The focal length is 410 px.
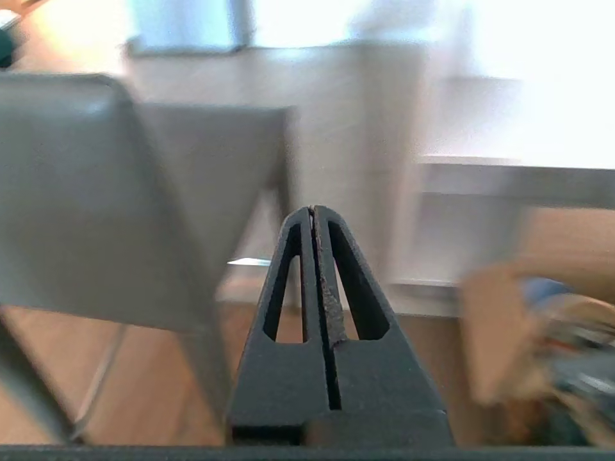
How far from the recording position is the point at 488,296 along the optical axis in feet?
2.790

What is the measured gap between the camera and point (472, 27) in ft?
2.909

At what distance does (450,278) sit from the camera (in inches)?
38.45

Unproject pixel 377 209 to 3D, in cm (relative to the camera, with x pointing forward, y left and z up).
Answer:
(132.9, -22.2, 6.6)

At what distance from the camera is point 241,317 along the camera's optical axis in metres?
1.040

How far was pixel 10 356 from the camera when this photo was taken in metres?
0.565

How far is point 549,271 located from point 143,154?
2.933ft

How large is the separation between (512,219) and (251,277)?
2.309ft

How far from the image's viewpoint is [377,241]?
1.226m

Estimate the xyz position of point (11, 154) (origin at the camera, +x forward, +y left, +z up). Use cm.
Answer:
(26.2, 19.8, 5.1)

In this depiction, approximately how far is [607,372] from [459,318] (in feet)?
1.182

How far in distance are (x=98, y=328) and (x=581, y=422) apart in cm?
101.4

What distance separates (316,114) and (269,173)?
1282 millimetres

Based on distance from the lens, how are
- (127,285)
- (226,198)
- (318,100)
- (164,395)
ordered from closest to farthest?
(127,285) → (226,198) → (164,395) → (318,100)

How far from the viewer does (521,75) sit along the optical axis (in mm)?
941

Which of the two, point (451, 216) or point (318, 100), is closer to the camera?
point (451, 216)

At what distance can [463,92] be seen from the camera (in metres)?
0.894

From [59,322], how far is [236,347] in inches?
18.81

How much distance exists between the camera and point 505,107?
844 millimetres

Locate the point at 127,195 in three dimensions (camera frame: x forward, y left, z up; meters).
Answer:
(0.279, 0.125, 0.024)

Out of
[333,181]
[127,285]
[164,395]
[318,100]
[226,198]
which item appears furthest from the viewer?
[318,100]

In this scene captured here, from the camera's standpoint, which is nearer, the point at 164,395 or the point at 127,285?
the point at 127,285

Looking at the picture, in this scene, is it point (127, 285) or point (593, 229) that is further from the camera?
point (593, 229)
